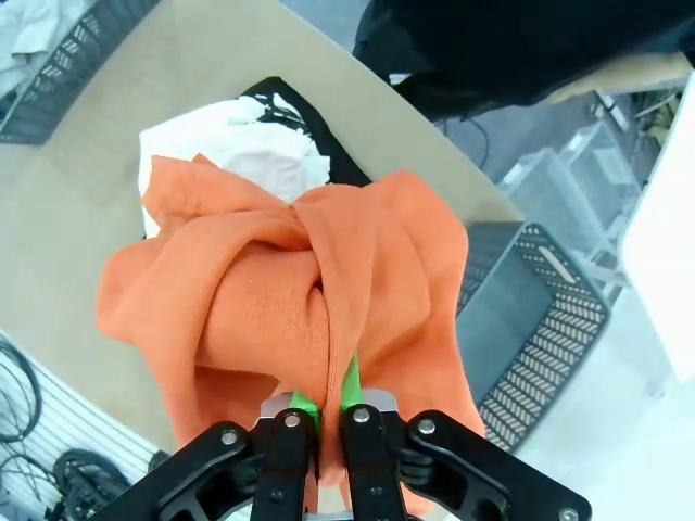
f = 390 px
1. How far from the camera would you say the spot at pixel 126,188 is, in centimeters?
about 43 centimeters
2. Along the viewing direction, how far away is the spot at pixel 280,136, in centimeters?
about 33 centimeters
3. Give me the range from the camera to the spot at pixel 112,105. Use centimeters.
about 41 centimeters
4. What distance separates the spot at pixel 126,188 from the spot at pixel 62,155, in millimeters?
about 109 millimeters
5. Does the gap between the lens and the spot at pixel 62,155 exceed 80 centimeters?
nope
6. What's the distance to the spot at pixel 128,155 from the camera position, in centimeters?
about 42 centimeters
